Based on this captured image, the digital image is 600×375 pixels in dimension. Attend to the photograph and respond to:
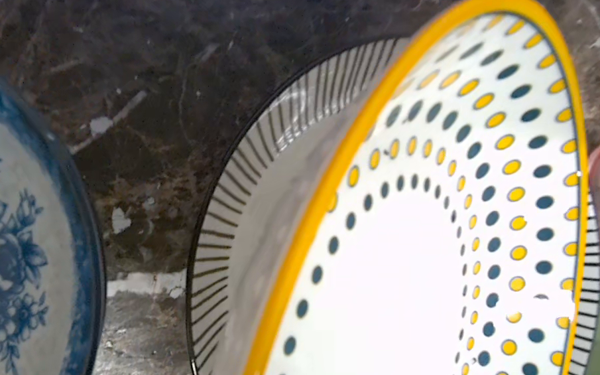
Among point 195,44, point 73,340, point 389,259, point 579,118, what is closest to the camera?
point 73,340

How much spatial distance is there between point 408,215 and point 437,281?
0.126 feet

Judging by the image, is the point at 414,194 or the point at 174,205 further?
the point at 174,205

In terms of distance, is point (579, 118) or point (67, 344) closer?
point (67, 344)

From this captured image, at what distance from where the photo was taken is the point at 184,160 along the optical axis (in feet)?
0.643

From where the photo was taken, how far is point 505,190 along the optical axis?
0.194m

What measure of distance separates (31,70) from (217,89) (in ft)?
0.264

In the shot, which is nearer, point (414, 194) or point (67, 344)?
point (67, 344)

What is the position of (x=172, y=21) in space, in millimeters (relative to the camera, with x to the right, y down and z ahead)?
(-58, -69, 193)

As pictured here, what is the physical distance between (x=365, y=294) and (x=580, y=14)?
0.786ft

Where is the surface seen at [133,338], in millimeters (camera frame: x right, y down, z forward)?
(-74, 63, 186)

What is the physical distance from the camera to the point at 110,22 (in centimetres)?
18.1

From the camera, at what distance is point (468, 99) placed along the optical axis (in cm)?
15.7

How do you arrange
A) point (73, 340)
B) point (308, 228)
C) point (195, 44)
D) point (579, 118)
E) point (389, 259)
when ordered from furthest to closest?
point (195, 44)
point (579, 118)
point (389, 259)
point (73, 340)
point (308, 228)

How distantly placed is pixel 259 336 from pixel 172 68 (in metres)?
0.155

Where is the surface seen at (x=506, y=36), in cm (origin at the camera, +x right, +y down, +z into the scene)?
(5.3, -3.8, 13.7)

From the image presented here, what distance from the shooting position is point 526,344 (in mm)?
213

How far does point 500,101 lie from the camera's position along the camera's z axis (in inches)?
6.50

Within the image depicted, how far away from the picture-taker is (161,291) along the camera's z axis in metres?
0.191

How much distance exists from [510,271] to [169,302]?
0.145 m

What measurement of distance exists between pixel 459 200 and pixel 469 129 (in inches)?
1.05

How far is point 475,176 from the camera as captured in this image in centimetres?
18.5

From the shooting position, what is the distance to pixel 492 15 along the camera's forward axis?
123 millimetres
